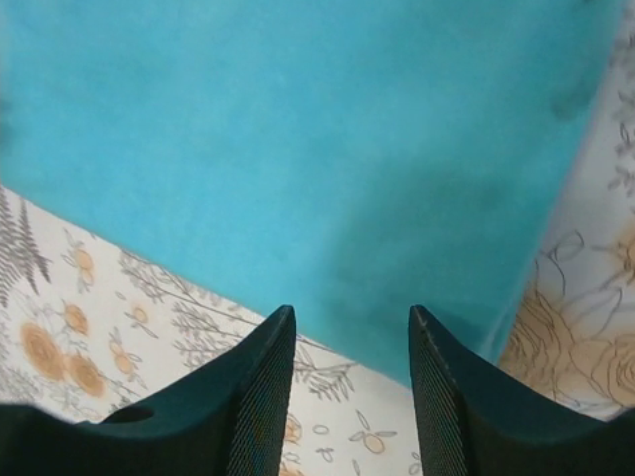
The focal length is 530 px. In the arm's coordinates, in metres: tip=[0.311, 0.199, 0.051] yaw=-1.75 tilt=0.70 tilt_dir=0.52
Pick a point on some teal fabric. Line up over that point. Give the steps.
Teal fabric: at (320, 115)
Going straight down, the gripper lands at: (373, 297)
Offset right in the image ≈ -0.019 m
Offset up in the image ≈ 0.053 m
Image right, in the arm's axes = (cos(yaw), sin(yaw)) = (cos(-1.75), sin(-1.75)) = (-0.178, -0.984)
Image up, in the arm's axes = (-sin(yaw), cos(yaw)) = (0.984, -0.178)
Move = offset right × image right + offset up × image up = -0.019 × (-0.178, -0.984) + 0.053 × (0.984, -0.178) = (0.056, 0.009) m
New position = tip + move = (0.311, 0.199) + (0.056, 0.009) = (0.367, 0.208) m
Length of the move = √(0.056² + 0.009²) = 0.057 m
Lined up before moving (within 0.02 m)? 0.057 ≥ 0.02, so no
